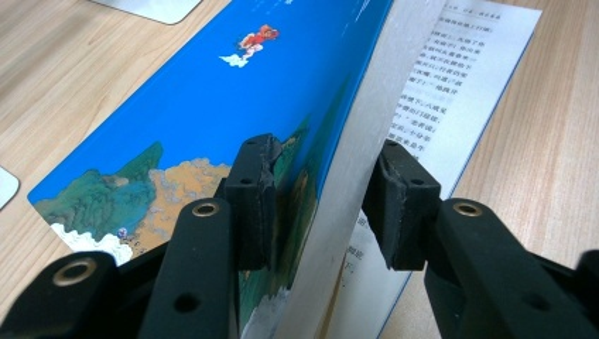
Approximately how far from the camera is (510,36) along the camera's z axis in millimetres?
185

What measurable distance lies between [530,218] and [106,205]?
7.45 inches

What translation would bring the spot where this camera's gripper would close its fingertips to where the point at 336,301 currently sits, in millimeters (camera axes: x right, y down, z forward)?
(6, 55, 21)

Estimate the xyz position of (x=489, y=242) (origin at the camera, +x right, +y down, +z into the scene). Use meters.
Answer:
(0.038, 0.014, 0.061)

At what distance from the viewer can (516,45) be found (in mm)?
181

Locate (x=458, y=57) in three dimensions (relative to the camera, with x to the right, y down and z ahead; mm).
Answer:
(96, -68, 184)

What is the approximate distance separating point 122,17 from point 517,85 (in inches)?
12.04

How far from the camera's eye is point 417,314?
4.96 inches

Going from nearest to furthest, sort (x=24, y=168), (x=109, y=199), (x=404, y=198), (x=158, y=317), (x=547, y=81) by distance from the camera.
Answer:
(x=158, y=317)
(x=404, y=198)
(x=109, y=199)
(x=547, y=81)
(x=24, y=168)

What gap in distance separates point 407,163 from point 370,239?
0.07m

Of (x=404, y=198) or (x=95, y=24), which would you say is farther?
(x=95, y=24)

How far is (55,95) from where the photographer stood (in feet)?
0.75

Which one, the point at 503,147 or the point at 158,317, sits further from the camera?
the point at 503,147

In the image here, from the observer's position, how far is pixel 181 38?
23.8cm

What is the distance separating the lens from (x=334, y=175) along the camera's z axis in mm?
81

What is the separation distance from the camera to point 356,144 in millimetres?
84

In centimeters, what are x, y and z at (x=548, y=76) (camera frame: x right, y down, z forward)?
(13.7, -5.1, 16.7)

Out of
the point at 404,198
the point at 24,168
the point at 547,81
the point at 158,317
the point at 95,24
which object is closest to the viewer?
the point at 158,317

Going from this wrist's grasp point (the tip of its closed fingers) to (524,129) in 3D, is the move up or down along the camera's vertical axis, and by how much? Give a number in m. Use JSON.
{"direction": "up", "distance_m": 0.023}

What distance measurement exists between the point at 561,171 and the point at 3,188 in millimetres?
312

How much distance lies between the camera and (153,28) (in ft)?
0.82

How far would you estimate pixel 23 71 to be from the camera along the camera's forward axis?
252mm

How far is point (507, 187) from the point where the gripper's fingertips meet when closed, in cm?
9.3

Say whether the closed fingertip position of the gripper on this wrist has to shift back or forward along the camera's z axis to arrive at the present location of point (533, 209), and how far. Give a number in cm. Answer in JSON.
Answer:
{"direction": "forward", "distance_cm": 2.4}

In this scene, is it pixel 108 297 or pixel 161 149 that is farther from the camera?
pixel 161 149

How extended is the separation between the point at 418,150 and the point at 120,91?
20.6 centimetres
